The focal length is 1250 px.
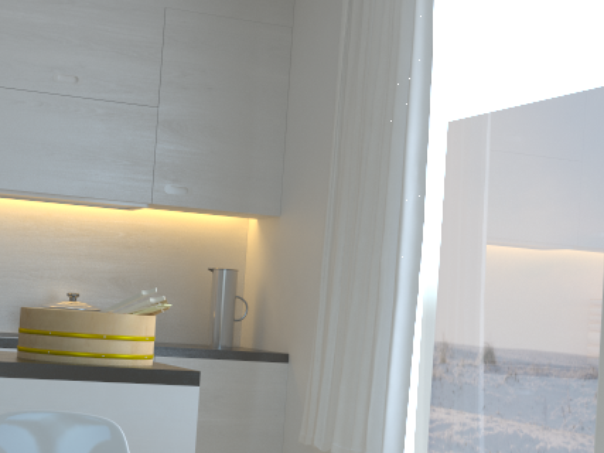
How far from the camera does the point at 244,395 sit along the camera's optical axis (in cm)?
527

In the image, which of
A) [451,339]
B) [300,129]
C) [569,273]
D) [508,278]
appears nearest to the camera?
[569,273]

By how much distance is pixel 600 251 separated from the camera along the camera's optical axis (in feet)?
11.9

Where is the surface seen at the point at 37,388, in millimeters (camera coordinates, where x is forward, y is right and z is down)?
(3126, -668, 409)

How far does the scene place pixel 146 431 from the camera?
10.6 feet

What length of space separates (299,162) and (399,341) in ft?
4.44

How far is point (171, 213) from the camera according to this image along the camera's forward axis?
5.79 meters

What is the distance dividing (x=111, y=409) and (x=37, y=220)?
2483 mm

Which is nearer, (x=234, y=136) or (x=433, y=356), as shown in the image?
(x=433, y=356)

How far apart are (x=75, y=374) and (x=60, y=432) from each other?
2.63ft

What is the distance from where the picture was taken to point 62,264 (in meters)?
5.57

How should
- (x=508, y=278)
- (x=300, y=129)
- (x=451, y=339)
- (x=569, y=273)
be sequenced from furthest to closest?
(x=300, y=129), (x=451, y=339), (x=508, y=278), (x=569, y=273)

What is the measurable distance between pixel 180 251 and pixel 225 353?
2.41ft

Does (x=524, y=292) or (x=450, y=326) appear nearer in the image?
(x=524, y=292)

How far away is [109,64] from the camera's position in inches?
208

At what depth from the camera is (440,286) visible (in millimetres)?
4421

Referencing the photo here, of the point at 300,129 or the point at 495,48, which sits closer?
the point at 495,48

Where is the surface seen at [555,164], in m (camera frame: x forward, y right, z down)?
(3.86, 0.77, -0.19)

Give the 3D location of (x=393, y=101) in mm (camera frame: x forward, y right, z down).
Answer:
(4482, 325, -444)

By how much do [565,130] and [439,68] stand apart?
0.85 m

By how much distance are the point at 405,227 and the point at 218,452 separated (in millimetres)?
1454

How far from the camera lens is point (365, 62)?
4751mm

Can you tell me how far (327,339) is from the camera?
15.6ft
